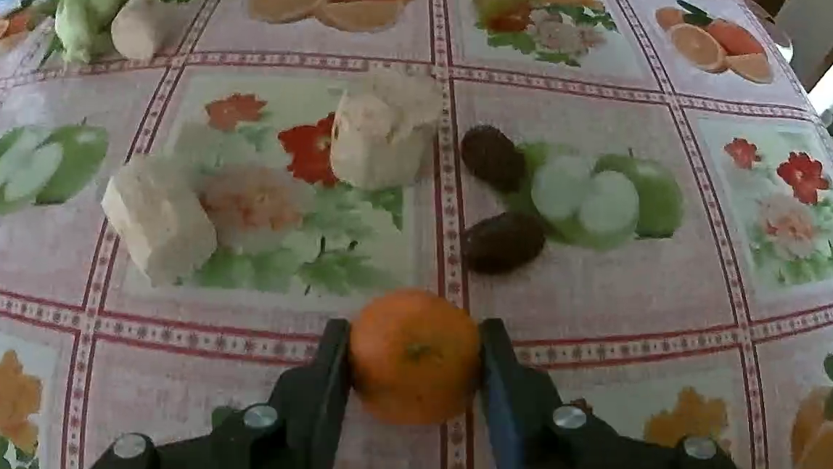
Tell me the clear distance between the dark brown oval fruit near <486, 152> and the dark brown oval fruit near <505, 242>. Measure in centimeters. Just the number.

1.8

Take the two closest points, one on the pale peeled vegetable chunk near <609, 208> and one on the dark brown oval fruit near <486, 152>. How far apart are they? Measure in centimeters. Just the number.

2.7

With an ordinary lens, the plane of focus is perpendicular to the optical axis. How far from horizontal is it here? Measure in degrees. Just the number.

28

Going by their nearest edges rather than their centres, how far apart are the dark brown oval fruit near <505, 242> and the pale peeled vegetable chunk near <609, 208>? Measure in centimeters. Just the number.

2.6

